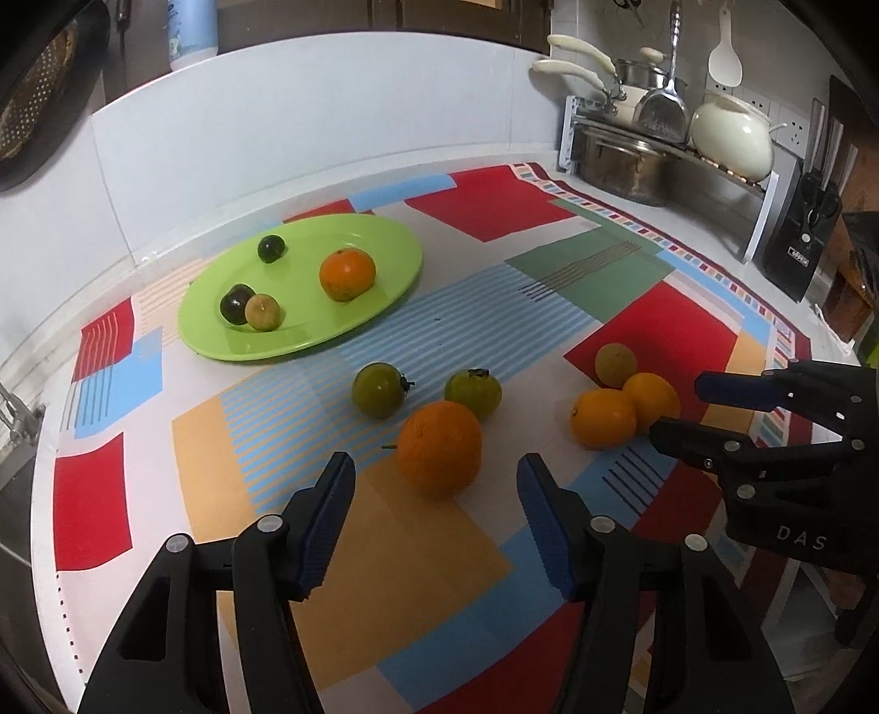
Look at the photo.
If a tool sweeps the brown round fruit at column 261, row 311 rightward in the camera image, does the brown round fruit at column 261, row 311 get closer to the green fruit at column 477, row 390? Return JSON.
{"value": "yes"}
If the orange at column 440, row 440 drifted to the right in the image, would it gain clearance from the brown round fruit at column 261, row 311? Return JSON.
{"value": "yes"}
